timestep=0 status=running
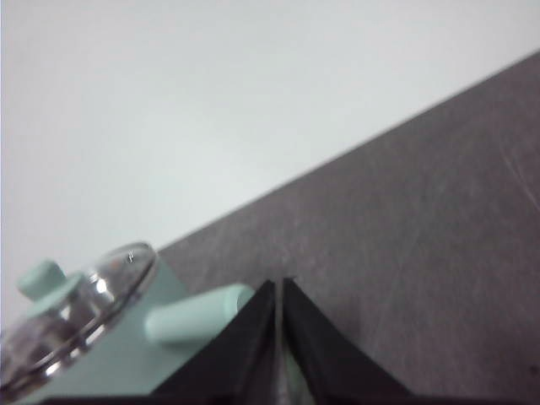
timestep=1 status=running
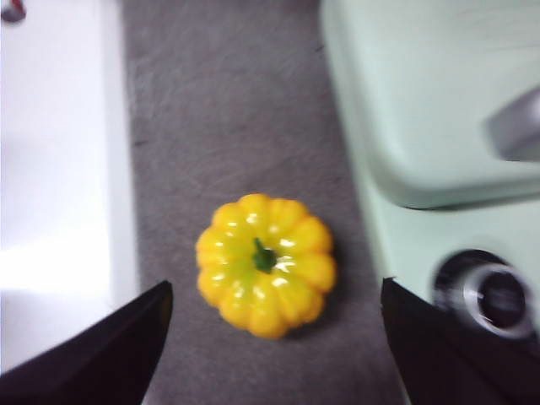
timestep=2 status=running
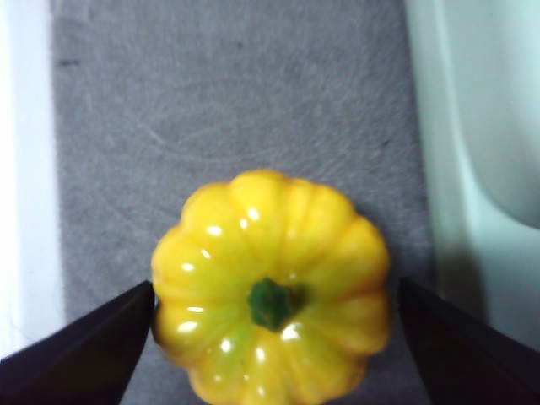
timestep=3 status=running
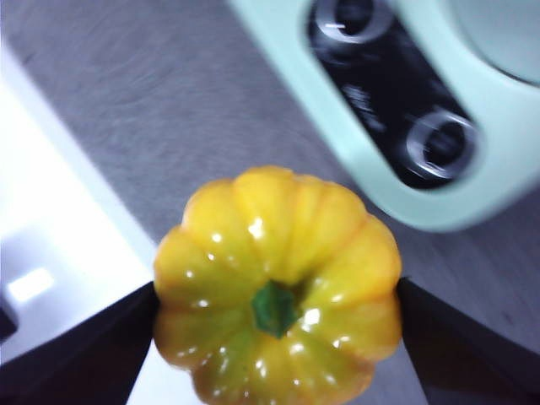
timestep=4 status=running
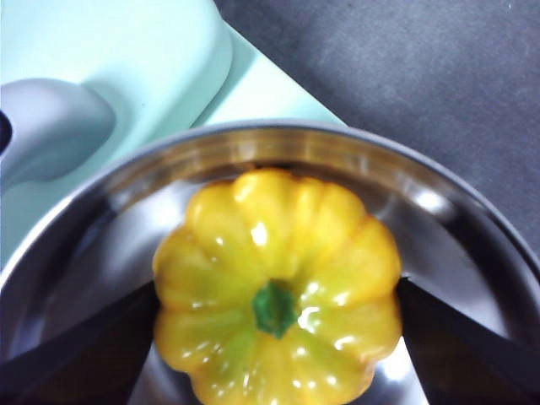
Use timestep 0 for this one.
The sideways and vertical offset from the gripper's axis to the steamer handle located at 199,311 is 5.1 cm left and 8.3 cm down.
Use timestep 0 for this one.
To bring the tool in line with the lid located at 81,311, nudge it left.
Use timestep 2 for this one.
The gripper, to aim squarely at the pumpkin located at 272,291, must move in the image up.
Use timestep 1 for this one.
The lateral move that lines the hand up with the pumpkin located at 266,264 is 0.6 cm left.
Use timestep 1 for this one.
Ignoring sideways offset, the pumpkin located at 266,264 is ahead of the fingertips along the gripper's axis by 7.1 cm.
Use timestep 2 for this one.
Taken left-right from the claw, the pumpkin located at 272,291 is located 0.2 cm left.
